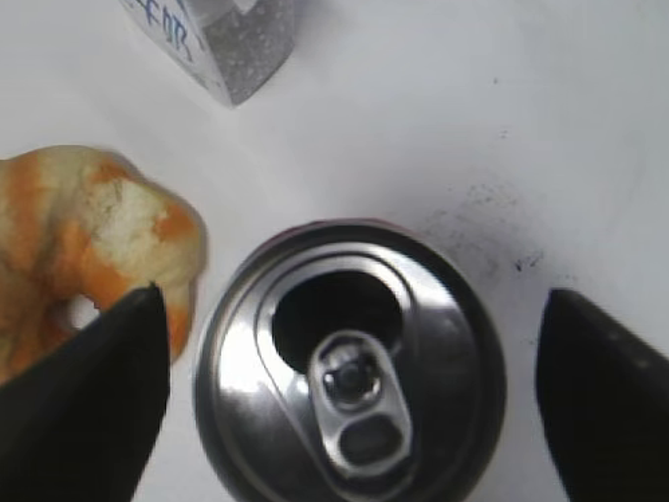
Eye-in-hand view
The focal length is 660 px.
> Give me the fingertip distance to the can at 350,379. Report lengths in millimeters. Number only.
12
